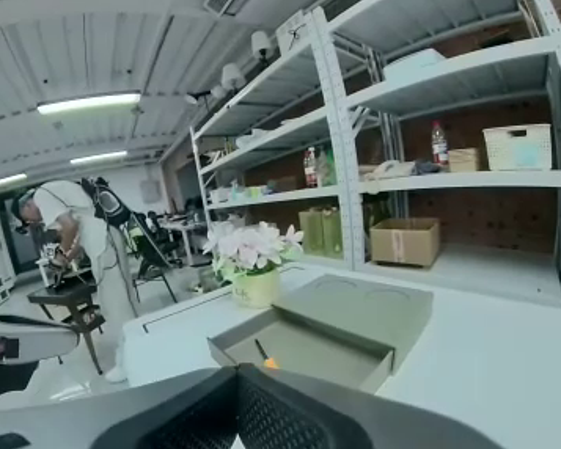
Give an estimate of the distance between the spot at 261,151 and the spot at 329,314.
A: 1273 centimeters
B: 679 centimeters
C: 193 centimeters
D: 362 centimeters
C
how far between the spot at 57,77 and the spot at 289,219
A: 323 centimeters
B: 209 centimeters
A
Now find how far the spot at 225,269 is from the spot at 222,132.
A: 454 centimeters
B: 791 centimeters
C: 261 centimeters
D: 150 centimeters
C
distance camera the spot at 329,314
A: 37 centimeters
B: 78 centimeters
A
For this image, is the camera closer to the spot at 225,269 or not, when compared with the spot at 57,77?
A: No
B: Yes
B
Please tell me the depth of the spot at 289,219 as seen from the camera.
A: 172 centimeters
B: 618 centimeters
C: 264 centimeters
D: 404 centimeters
C
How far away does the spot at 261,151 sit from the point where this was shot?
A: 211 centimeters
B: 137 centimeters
A
